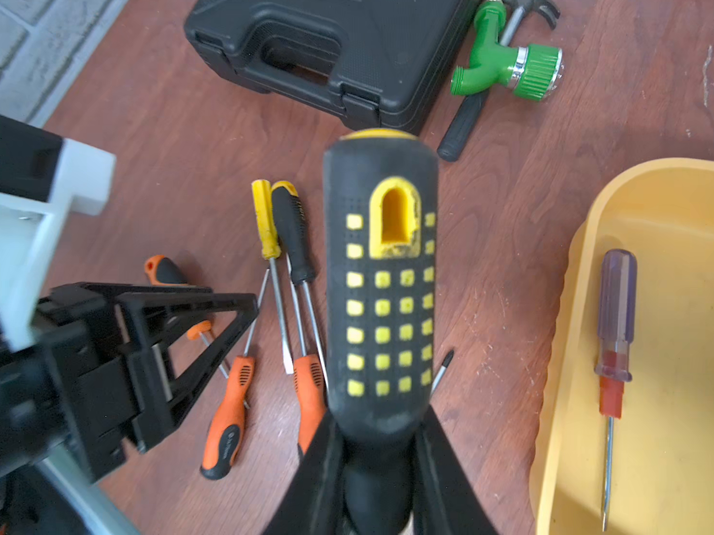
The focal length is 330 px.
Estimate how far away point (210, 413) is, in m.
0.28
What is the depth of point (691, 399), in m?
0.21
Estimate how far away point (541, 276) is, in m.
0.25
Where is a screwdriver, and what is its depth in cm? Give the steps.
Pixel: (262, 186)
Endpoints: (259, 180), (290, 374)
Size in the image = sqrt((290 - 259)^2 + (374 - 180)^2) = 196 px
Physical size ≈ 16.0 cm
Depth = focal length * physical size / size in the image = 330 * 16.0 / 196 = 26.9 cm
